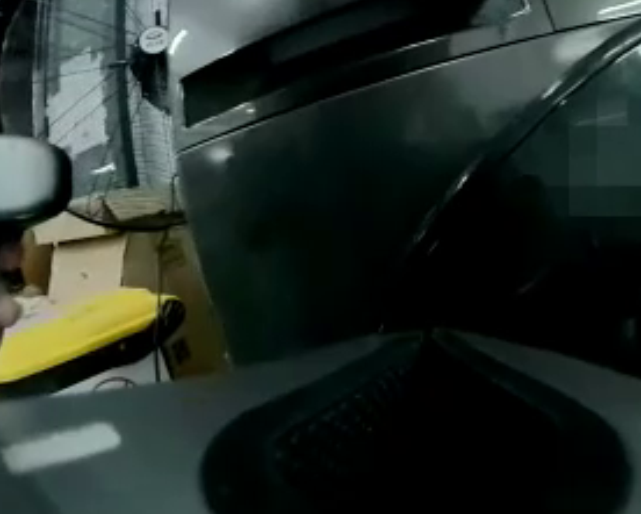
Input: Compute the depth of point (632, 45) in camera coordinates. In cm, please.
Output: 9 cm
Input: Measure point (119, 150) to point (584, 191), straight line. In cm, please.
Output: 185 cm
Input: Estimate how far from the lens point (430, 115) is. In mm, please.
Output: 131 mm
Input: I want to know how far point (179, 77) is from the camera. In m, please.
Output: 0.19 m
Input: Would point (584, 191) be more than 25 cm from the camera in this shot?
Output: No
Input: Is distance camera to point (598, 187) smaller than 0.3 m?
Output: Yes
